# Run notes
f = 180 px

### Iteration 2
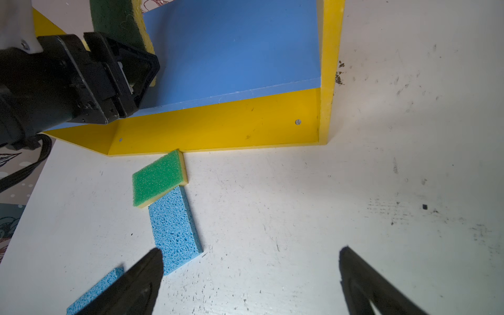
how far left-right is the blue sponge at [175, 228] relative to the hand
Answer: The lateral offset of the blue sponge at [175, 228] from the gripper fingertips is 5.1 inches left.

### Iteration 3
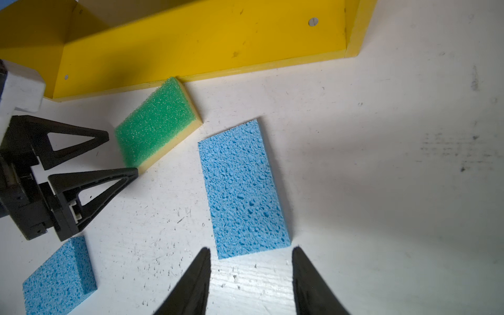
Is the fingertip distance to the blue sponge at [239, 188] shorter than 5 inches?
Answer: yes
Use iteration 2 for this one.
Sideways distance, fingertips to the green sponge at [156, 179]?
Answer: The lateral shift required before the jaws line up with the green sponge at [156, 179] is 7.1 inches left.
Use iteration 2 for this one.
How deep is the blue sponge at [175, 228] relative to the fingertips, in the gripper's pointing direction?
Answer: Looking down the gripper's axis, the fingertips are behind the blue sponge at [175, 228] by 6.2 inches.
